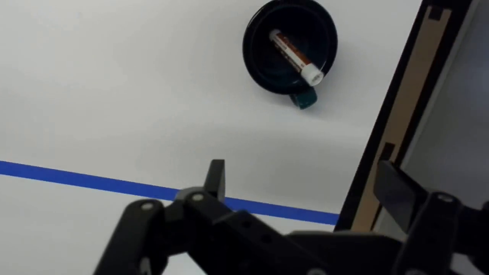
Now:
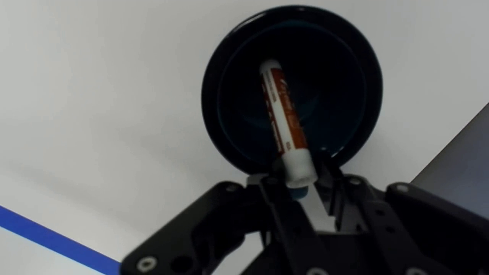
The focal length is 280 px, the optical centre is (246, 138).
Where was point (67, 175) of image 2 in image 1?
[187, 150]
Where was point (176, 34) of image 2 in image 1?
[216, 41]
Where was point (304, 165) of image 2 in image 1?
[314, 70]
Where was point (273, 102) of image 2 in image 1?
[285, 49]
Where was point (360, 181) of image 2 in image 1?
on the gripper
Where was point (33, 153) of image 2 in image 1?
[164, 144]
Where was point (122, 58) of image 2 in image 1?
[192, 68]
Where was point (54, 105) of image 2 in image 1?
[167, 111]
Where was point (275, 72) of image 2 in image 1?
[279, 35]
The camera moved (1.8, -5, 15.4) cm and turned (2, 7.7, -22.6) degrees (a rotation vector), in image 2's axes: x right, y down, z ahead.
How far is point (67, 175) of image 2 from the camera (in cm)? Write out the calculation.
Same point in image 1: (187, 150)
Lens distortion: small
Corrected for the turn = (187, 150) rotated by (-2, -7.7, 22.6) degrees = (145, 128)
Disparity in x = 145 - 67 = 78 px
Pixels from centre = 145 - 246 = -101 px
Depth = (focal length × move right - pixels from centre × move ahead) / disparity = (280 × 1.8 - (-101) × 15.4) / 78 = (504 - (-1555.4)) / 78 = 2059.4 / 78 = 26.4 cm
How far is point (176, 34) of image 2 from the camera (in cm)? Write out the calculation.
Same point in image 1: (216, 41)
Lens distortion: small
Corrected for the turn = (216, 41) rotated by (-2, -7.7, 22.6) degrees = (217, 39)
Disparity in x = 217 - 176 = 41 px
Pixels from centre = 217 - 246 = -29 px
Depth = (focal length × move right - pixels from centre × move ahead) / disparity = (280 × 1.8 - (-29) × 15.4) / 41 = (504 - (-446.6)) / 41 = 950.6 / 41 = 23.2 cm
